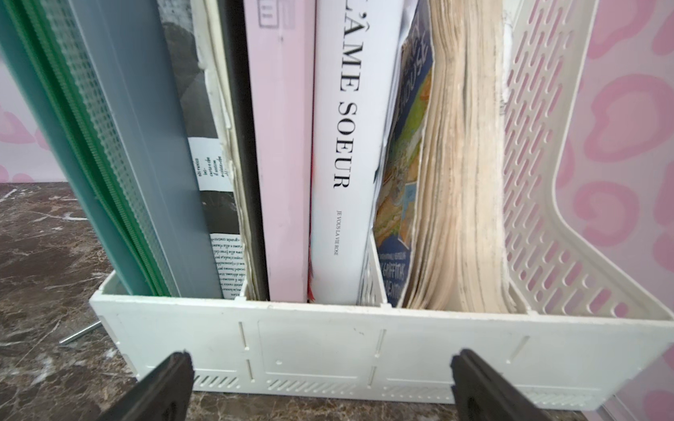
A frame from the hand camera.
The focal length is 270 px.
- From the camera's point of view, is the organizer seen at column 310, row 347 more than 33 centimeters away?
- Nope
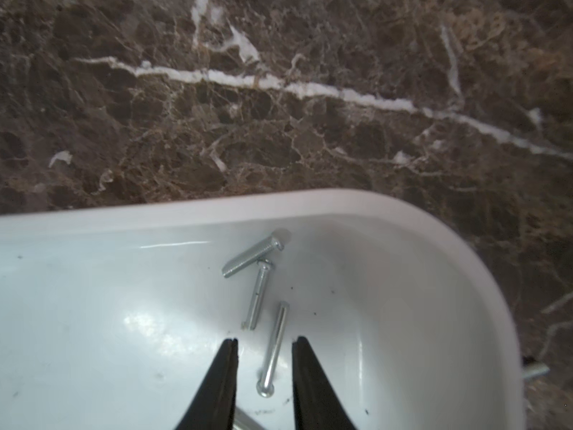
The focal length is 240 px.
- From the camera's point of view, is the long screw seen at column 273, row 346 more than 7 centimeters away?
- Yep
